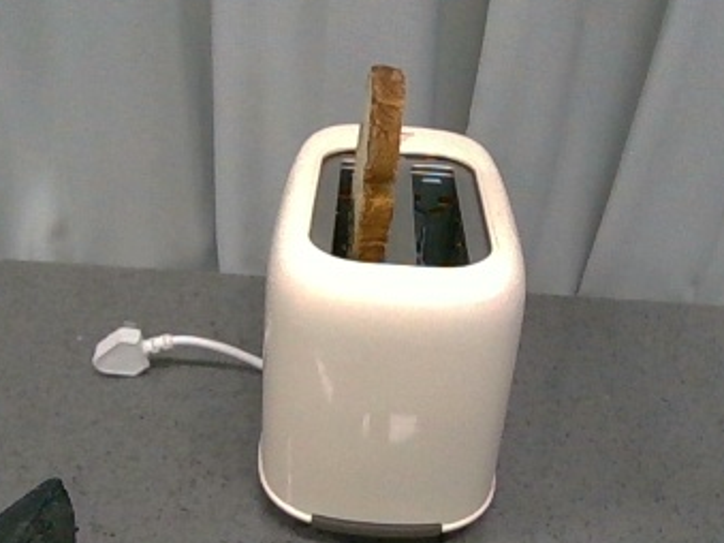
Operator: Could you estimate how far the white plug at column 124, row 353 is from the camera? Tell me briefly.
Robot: 23.2 in.
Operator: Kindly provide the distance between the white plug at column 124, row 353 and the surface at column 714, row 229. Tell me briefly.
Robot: Best guess: 18.3 in.
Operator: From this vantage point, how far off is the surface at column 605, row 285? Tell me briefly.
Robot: Around 28.2 in.
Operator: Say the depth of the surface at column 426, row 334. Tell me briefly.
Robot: 15.7 in.
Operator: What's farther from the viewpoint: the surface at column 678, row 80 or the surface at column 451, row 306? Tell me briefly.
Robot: Looks like the surface at column 678, row 80.
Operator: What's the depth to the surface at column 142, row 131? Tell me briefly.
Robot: The camera is 27.0 in from the surface at column 142, row 131.
